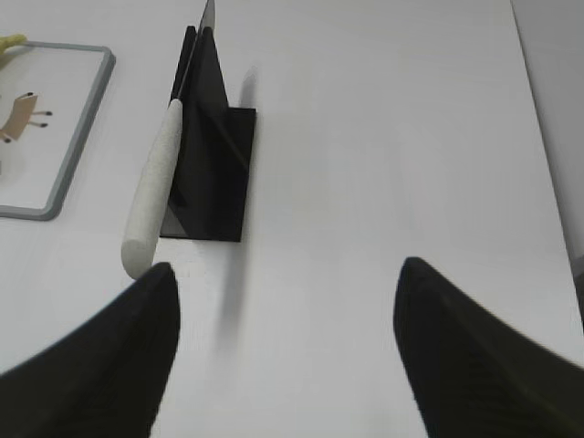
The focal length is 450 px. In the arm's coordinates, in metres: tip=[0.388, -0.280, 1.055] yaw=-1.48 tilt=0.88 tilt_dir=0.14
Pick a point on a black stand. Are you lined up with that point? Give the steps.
Black stand: at (205, 210)
Going straight down, the gripper lands at: (305, 380)
Offset right in the picture ≈ -0.087 m
Offset up in the picture ≈ 0.145 m
Picture right, in the arm's axes = (cos(yaw), sin(yaw)) = (cos(-1.48), sin(-1.48)) = (0.091, -0.996)
Picture up, in the arm's axes = (-sin(yaw), cos(yaw)) = (0.996, 0.091)
Move = offset right · picture right + offset up · picture up = -0.087 · (0.091, -0.996) + 0.145 · (0.996, 0.091) = (0.137, 0.100) m
Target = tip + move = (0.388, -0.280) + (0.137, 0.100) = (0.525, -0.180) m
Length of the move = √(0.137² + 0.100²) = 0.170 m
Lined up (within 0.02 m)? 0.170 ≥ 0.02, so no
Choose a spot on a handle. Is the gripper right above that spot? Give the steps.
Handle: at (151, 198)
Going straight down, the gripper lands at: (305, 380)
Offset right in the picture ≈ -0.093 m
Offset up in the picture ≈ 0.099 m
Picture right, in the arm's axes = (cos(yaw), sin(yaw)) = (cos(-1.48), sin(-1.48)) = (0.091, -0.996)
Picture up, in the arm's axes = (-sin(yaw), cos(yaw)) = (0.996, 0.091)
Move = offset right · picture right + offset up · picture up = -0.093 · (0.091, -0.996) + 0.099 · (0.996, 0.091) = (0.090, 0.102) m
Target = tip + move = (0.388, -0.280) + (0.090, 0.102) = (0.478, -0.178) m
Length of the move = √(0.090² + 0.102²) = 0.136 m
Lined up (within 0.02 m)? 0.136 ≥ 0.02, so no
